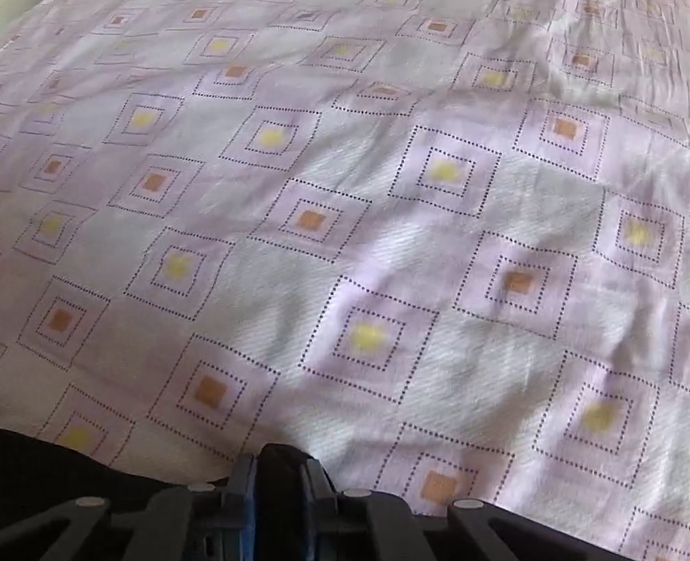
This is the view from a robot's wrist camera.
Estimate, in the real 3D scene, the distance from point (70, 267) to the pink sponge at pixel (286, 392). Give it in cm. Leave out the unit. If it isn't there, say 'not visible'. not visible
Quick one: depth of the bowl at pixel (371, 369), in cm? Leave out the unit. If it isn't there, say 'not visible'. not visible
